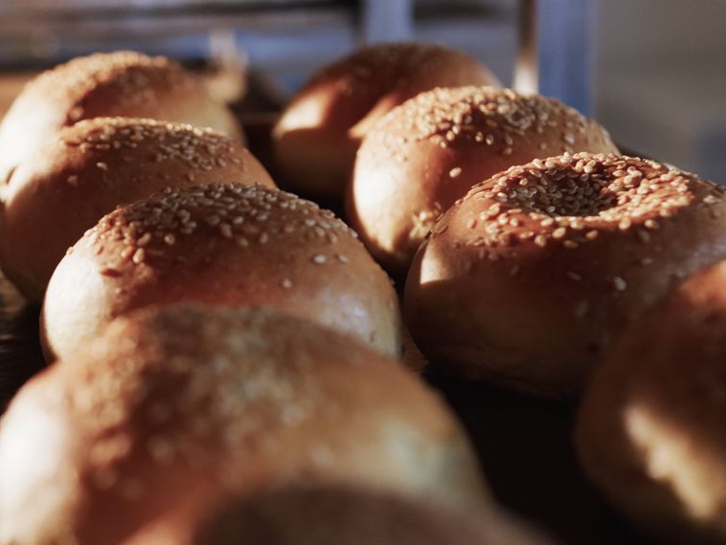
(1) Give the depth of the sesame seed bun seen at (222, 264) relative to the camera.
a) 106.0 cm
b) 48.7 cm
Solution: b) 48.7 cm
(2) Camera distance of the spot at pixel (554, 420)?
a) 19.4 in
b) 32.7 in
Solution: a) 19.4 in
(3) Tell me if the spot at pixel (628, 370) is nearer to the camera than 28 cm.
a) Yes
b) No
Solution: b) No
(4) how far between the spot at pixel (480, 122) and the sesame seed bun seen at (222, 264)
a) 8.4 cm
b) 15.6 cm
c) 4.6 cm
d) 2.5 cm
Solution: b) 15.6 cm
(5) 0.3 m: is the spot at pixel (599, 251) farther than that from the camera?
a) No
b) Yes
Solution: b) Yes
